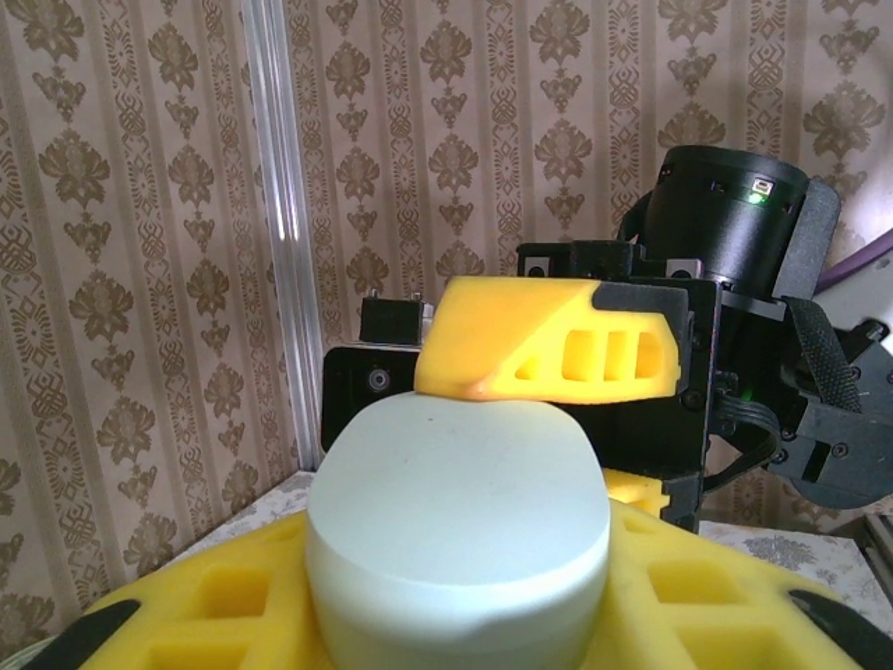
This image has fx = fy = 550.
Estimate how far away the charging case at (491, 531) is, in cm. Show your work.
True span ≈ 3.5 cm
Endpoints: (309, 531), (609, 531)
Span in pixels = 609 - 309 = 300 px
Depth = focal length × true span / span in pixels = 550 × 3.5 / 300 = 6.4 cm
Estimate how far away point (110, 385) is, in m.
0.56
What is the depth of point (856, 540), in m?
0.60
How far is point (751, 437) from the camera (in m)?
0.22
